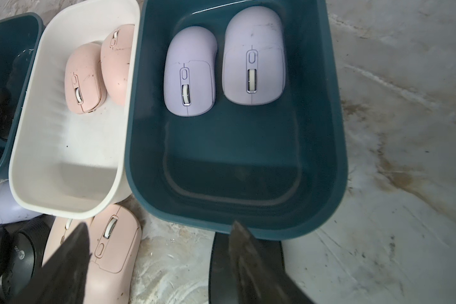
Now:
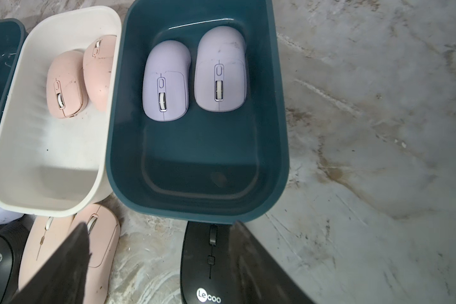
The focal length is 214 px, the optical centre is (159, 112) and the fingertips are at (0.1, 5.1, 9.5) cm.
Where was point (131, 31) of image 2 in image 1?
[150, 18]
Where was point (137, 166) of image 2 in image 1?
[159, 166]
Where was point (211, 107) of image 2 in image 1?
[243, 100]
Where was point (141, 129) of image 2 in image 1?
[163, 125]
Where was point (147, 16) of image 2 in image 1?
[167, 1]
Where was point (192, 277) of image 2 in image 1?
[222, 292]
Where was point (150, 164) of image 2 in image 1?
[173, 163]
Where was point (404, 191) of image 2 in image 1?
out of view
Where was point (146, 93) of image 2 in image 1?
[167, 85]
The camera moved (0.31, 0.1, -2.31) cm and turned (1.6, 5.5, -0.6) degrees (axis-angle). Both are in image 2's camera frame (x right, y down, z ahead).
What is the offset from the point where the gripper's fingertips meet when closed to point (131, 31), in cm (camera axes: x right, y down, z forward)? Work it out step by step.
Match in image 1: (150, 18)
Lens distortion: small
Corrected for the turn = (150, 18) rotated by (-1.6, -5.5, 0.6) degrees = (130, 24)
Shift in y = 24 - 31 = -7 px, too small to triangulate
Estimated depth ≈ 26.5 cm
Right of the camera ≈ -3.5 cm
Down from the camera ≈ -9.4 cm
From the fingertips = (right, down, depth) - fingertips = (-3.5, -9.4, 26.5) - (0.1, 5.1, 9.5) = (-3.6, -14.5, 17.0) cm
Between the fingers? no
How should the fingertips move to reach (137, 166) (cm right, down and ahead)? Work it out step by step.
Match in image 1: (159, 166)
Lens distortion: small
Corrected for the turn = (159, 166) rotated by (-1.6, -5.5, 0.6) degrees = (138, 173)
Shift in y = 173 - 166 = 7 px, too small to triangulate
Estimated depth ≈ 25.4 cm
Right of the camera ≈ -2.6 cm
Down from the camera ≈ 6.0 cm
From the fingertips = (right, down, depth) - fingertips = (-2.6, 6.0, 25.4) - (0.1, 5.1, 9.5) = (-2.7, 0.9, 15.9) cm
Between the fingers? no
